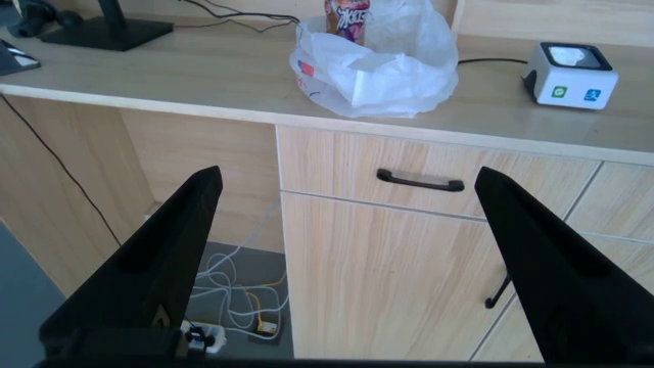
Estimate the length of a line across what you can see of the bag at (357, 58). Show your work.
Actual size ~ 21.9 cm
Endpoints: (290, 58), (457, 58)
Size in pixels = 457 - 290 = 167 px
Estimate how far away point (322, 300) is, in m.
0.699
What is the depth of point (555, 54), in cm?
47.1
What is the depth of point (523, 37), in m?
0.708
